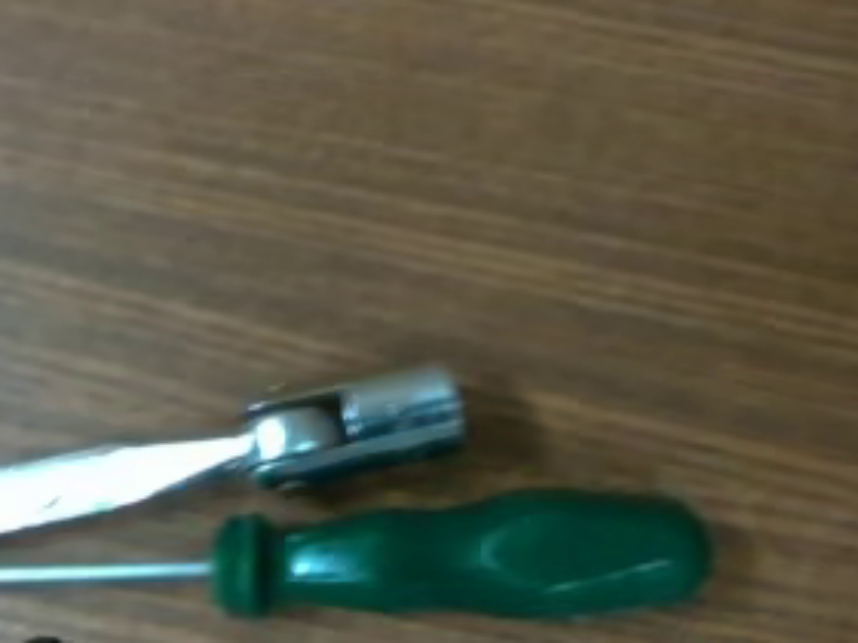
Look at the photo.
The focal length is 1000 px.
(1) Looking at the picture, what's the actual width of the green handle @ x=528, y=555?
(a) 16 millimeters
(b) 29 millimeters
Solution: (a)
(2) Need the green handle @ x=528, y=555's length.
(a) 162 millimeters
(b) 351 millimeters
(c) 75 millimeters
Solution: (c)
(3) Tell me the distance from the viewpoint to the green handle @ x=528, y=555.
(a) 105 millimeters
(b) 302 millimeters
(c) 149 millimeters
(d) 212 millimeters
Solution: (c)
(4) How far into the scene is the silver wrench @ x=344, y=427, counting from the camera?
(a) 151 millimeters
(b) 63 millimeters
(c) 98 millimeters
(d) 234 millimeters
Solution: (a)
